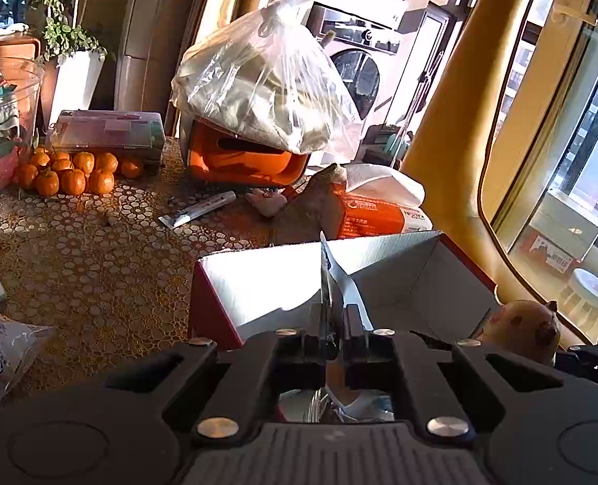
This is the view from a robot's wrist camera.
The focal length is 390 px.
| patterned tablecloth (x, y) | 91,268 |
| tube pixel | 199,208 |
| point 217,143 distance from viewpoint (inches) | 21.0 |
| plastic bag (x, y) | 264,101 |
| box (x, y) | 390,268 |
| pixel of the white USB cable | not found |
